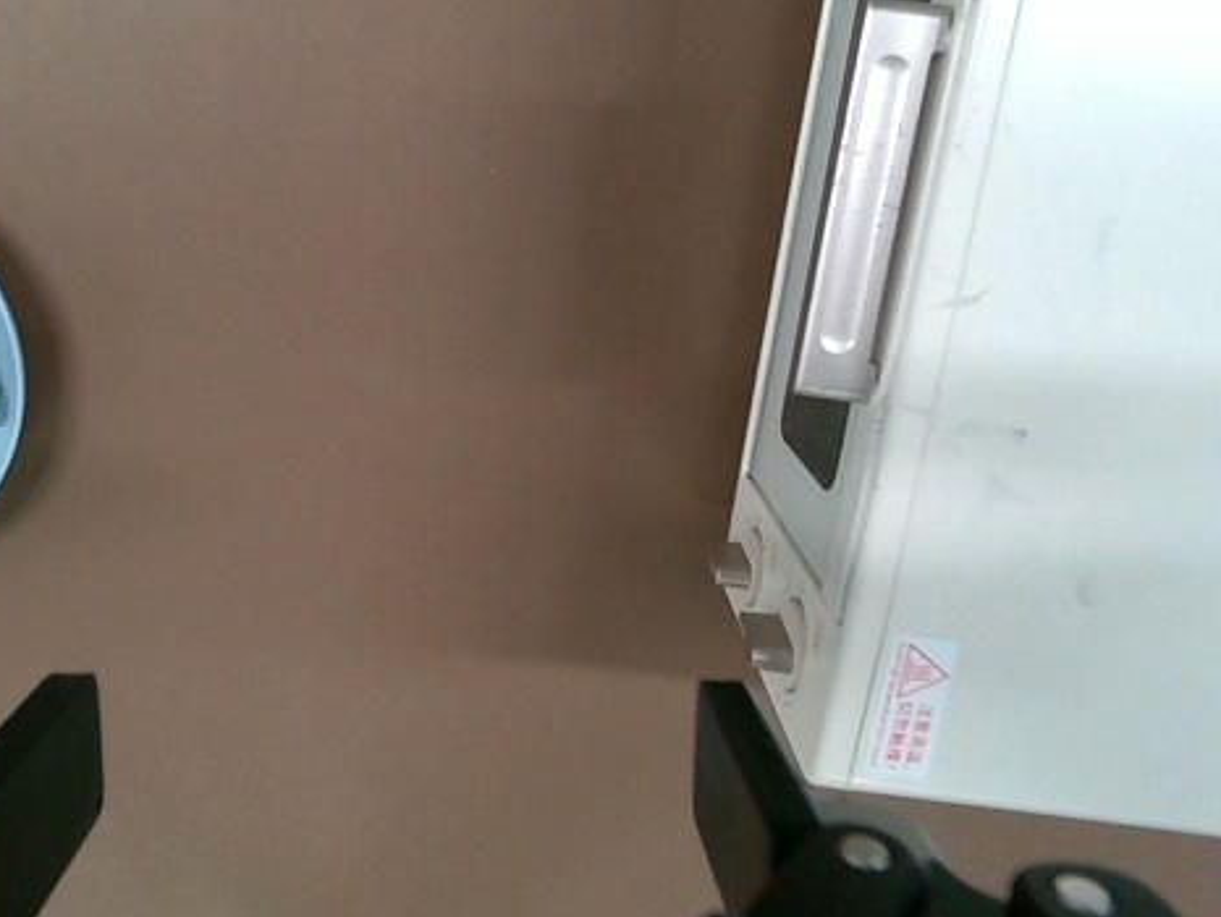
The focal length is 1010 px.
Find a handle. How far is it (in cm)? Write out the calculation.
Location: (868, 203)
Edge pixels: (828, 399), (908, 4)
Size in the image = √((908 − 828)² + (399 − 4)²) = 403 px
True size ≈ 13.2 cm
Distance = focal length × true size / size in the image = 1010 × 13.2 / 403 = 33.1 cm
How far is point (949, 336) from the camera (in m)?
0.325
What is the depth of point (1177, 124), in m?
0.308
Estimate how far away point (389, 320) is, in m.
0.541
